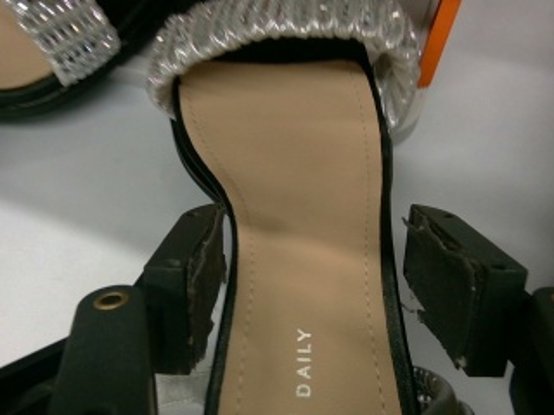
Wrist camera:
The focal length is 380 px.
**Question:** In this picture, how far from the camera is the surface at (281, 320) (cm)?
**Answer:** 9.9 cm.

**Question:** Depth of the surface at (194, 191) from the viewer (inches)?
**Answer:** 6.5 in.

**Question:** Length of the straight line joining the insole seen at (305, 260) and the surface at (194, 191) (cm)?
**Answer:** 7.5 cm.

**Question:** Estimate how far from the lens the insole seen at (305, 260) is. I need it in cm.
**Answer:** 10.9 cm.

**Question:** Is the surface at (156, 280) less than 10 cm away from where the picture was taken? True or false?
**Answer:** True.

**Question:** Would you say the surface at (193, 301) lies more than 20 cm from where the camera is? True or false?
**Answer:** False.

